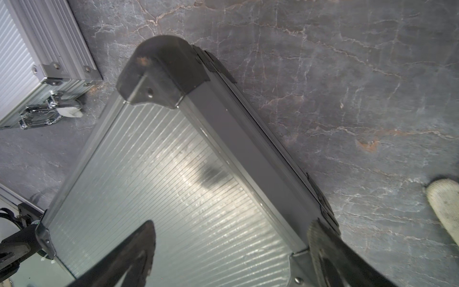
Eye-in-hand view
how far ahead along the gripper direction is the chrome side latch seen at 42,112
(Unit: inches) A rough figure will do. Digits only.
7
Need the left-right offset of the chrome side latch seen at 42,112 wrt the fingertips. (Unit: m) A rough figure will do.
left: 0.29
